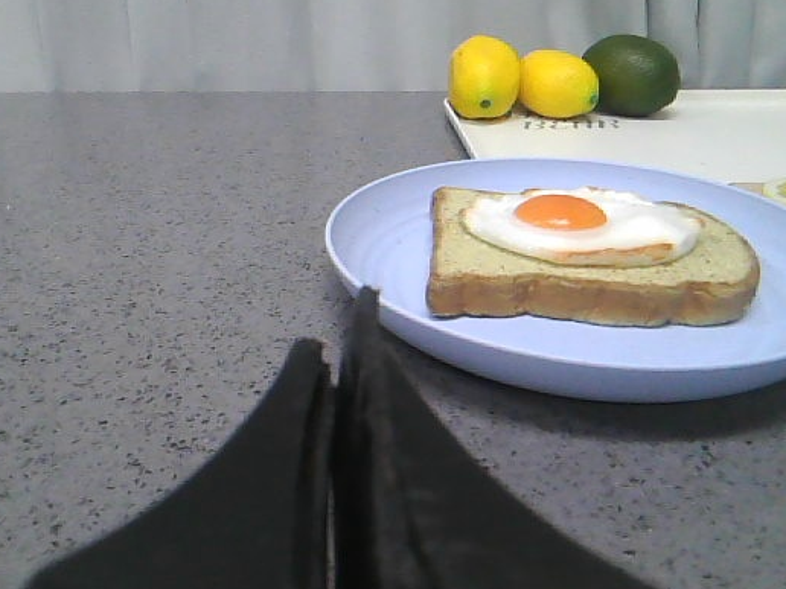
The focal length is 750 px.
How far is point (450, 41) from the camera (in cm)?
76.5
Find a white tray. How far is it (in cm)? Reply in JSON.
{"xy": [728, 136], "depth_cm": 59.4}
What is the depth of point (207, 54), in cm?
76.4
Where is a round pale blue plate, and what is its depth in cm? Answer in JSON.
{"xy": [380, 229], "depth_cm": 38.7}
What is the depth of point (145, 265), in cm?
38.6
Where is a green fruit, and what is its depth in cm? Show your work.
Pixel: (637, 69)
Edges: (623, 34), (645, 114)
Size in pixels = √((645 - 623)² + (114 - 34)²) = 83 px
Physical size ≈ 7.2 cm
Distance = focal length · physical size / size in pixels = 750 · 7.2 / 83 = 65.1 cm
